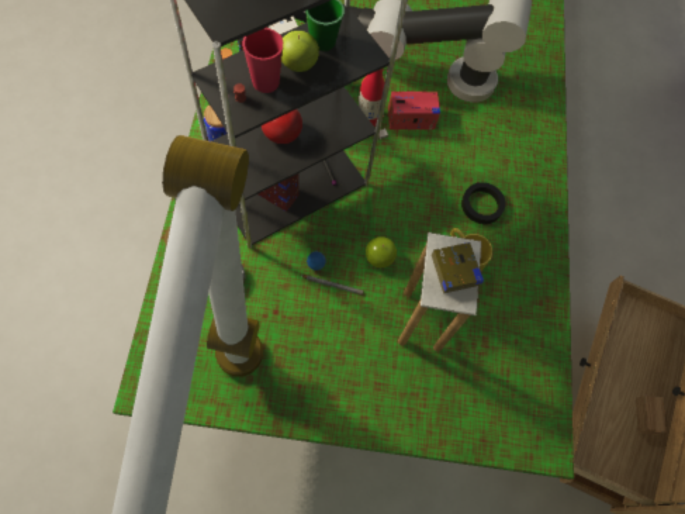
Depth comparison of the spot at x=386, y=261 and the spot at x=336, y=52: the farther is the spot at x=386, y=261.
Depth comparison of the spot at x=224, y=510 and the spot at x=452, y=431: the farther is the spot at x=224, y=510.
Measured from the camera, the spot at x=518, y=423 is 1.39 m away.
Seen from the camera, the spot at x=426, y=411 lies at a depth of 1.38 m.
